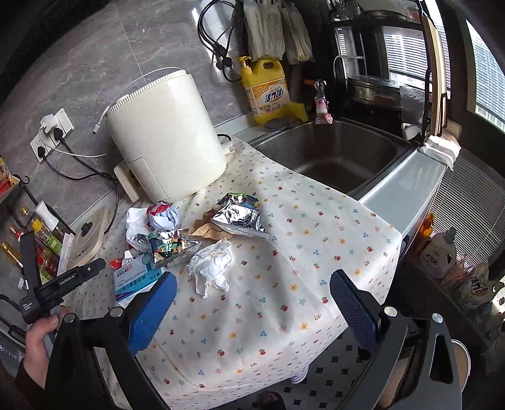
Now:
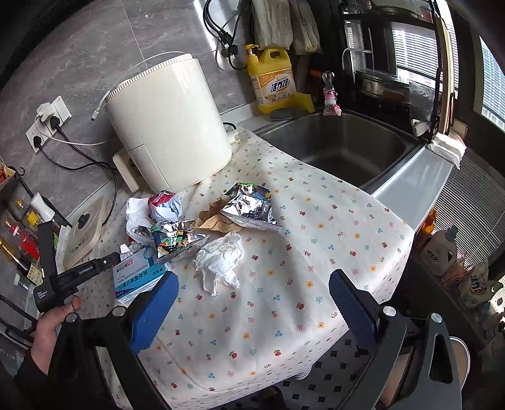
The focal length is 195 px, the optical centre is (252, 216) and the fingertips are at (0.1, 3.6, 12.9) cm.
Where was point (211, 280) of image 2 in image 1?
[203, 283]
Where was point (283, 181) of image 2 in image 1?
[273, 190]
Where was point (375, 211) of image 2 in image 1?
[361, 216]
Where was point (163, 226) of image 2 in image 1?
[159, 234]
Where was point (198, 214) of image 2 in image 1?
[193, 222]
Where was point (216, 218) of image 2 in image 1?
[208, 226]
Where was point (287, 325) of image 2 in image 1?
[271, 326]
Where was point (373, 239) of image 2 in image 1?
[358, 244]
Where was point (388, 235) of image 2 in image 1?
[374, 239]
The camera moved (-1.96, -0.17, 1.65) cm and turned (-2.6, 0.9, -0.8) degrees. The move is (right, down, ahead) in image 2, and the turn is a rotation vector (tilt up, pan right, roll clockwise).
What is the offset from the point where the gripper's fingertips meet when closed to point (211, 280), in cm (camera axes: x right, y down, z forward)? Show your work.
In image 1: (203, 283)
Lens distortion: too large to triangulate
Estimated depth ≈ 22.5 cm
Right of the camera ≈ -5.0 cm
Down from the camera ≈ 7.8 cm
Offset = (right, down, depth) − fingertips = (-5.0, 7.8, 22.5) − (0.1, 3.6, 12.9) = (-5.1, 4.2, 9.6) cm
Is that point where the fingertips would close? no
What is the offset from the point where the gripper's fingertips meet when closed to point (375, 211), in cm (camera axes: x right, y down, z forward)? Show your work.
In image 1: (361, 216)
Lens distortion: too large to triangulate
Estimated depth ≈ 23.0 cm
Right of the camera ≈ 17.1 cm
Down from the camera ≈ -0.7 cm
Offset = (right, down, depth) − fingertips = (17.1, -0.7, 23.0) − (0.1, 3.6, 12.9) = (17.0, -4.3, 10.1) cm
Is that point where the fingertips would close? no
